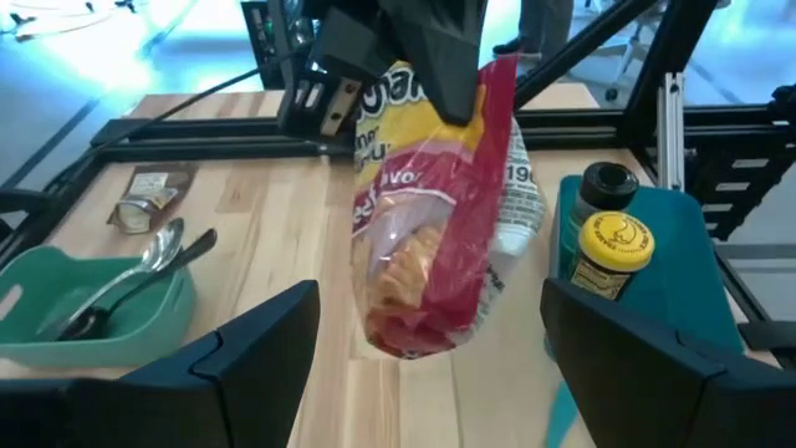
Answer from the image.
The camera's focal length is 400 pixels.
Would the teal bin near 56,279 need to move right or left in this photo to end up aligned with the gripper?
(A) left (B) right
B
which direction does the snack bag near 435,167 need to be dragged to reach the teal bin near 56,279, right or left?
(A) left (B) right
A
For moving the snack bag near 435,167 to the teal bin near 56,279, state the direction in the image: up or down.
(A) down (B) up
A
